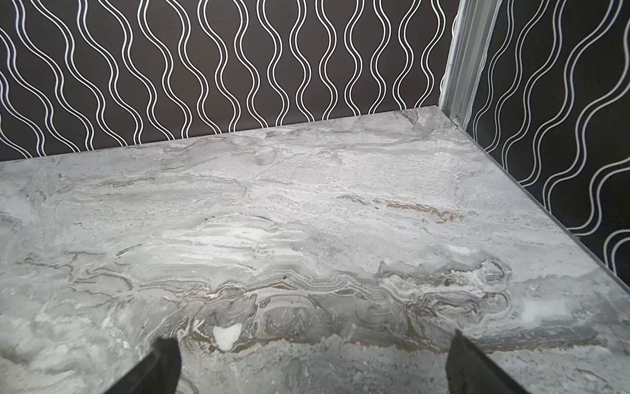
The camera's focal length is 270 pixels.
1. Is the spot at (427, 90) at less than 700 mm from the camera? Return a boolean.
True
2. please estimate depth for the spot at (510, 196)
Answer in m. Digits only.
0.272
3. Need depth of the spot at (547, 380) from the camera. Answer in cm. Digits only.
16.1
